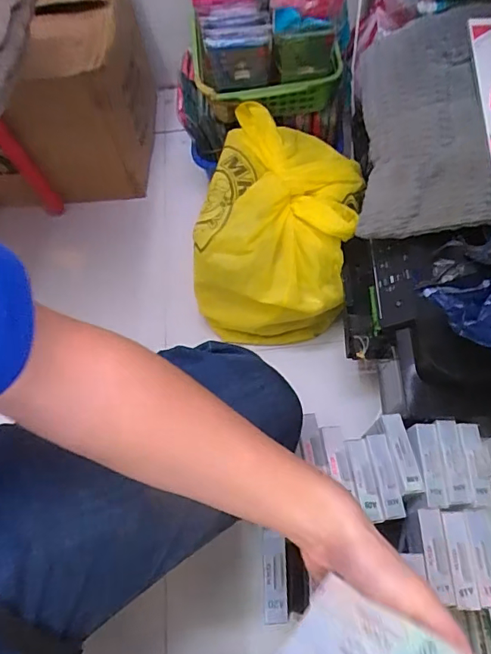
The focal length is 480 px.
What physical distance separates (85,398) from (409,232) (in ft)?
1.56

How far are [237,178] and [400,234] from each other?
305 millimetres

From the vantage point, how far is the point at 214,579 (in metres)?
0.68

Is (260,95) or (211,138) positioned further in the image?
(211,138)

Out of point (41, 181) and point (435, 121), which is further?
point (41, 181)

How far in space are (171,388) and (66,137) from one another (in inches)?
32.30

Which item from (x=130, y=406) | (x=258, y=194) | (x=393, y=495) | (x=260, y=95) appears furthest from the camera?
(x=260, y=95)

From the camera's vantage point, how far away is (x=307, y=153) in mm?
817

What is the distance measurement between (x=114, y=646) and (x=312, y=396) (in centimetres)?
48.6

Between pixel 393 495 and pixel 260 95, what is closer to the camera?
pixel 393 495

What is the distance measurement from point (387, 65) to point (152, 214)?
0.60 m

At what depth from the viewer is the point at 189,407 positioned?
1.083ft

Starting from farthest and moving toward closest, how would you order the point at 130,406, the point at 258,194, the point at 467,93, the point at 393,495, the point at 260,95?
1. the point at 260,95
2. the point at 258,194
3. the point at 467,93
4. the point at 393,495
5. the point at 130,406

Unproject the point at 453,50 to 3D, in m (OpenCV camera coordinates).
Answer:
(0.306, -0.404, 0.707)

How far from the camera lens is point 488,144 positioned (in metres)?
0.60

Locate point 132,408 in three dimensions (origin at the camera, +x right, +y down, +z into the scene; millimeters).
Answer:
(-76, 56, 326)

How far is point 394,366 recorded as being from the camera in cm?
71.4

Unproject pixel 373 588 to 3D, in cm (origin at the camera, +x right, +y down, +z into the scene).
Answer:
(8.4, 17.3, 30.1)

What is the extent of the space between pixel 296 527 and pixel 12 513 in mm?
228

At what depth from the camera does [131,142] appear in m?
0.96

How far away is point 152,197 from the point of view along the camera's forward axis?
117.5 cm

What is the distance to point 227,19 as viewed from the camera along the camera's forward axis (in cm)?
79.5

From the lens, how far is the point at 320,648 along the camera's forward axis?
29.3 cm
